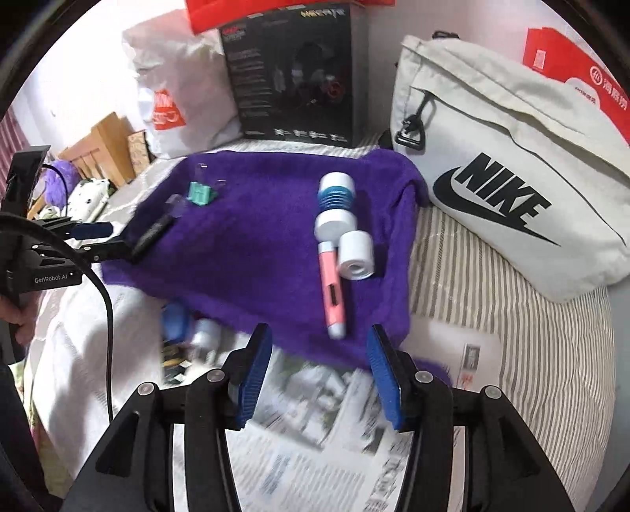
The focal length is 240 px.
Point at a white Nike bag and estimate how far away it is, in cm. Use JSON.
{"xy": [508, 158], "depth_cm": 14.9}
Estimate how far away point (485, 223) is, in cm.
19.8
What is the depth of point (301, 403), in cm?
15.6
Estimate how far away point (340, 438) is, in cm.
13.8
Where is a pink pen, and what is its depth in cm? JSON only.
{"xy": [331, 286], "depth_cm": 18.6}
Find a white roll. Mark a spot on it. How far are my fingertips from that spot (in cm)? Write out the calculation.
Where the fingertips would meet: pixel (322, 334), depth ~ 12.9 cm
White roll: pixel (355, 255), depth ~ 18.6 cm
Ahead = object depth - fingertip depth = 18.6 - 12.9 = 5.7 cm
Right of the fingertips ~ 2.6 cm
Down from the fingertips ~ -4.7 cm
Total distance = sqrt(ahead**2 + right**2 + down**2) = sqrt(5.7**2 + 2.6**2 + (-4.7)**2) = 7.8 cm
